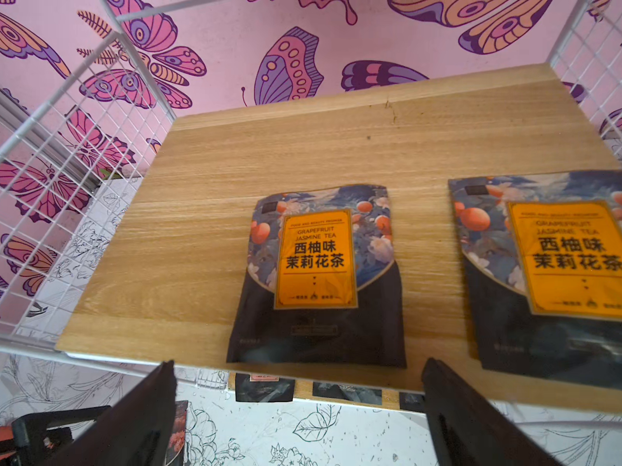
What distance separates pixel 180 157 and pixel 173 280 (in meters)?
0.113

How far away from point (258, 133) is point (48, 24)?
1.472 ft

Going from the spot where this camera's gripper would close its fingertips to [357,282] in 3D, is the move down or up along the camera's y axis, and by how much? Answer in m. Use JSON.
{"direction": "up", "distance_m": 0.028}

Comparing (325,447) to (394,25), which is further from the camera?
(394,25)

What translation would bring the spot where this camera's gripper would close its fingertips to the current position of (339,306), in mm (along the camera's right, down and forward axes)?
(17, -18, 22)

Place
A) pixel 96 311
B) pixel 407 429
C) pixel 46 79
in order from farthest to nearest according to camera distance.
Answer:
pixel 46 79 → pixel 407 429 → pixel 96 311

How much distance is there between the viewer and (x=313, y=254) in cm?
13.3

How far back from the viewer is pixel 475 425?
0.242ft

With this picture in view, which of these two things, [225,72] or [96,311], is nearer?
[96,311]

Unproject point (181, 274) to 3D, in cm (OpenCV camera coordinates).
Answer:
(-7.8, 2.3, 15.4)

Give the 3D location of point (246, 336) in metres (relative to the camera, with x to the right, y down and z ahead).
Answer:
(-0.030, 0.044, 0.119)

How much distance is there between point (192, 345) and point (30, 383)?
1.605 ft

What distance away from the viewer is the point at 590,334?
10.2cm

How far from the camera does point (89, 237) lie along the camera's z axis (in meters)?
0.526

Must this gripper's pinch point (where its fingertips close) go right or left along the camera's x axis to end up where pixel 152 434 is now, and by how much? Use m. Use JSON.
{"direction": "left", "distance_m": 0.047}

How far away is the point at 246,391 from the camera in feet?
1.071

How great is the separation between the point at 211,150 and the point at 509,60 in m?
0.454

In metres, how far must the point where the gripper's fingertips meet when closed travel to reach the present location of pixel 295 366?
0.015

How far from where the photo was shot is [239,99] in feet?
1.600

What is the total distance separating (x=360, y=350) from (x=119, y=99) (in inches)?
25.30

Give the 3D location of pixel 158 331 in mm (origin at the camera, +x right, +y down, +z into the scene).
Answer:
(-81, 48, 135)

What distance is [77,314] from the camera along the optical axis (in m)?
0.148

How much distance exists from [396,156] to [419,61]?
33.0cm

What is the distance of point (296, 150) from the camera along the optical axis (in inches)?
7.79

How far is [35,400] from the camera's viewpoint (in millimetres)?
375

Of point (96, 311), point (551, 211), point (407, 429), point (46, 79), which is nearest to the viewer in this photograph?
point (551, 211)

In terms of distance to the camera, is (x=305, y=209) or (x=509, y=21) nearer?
(x=305, y=209)
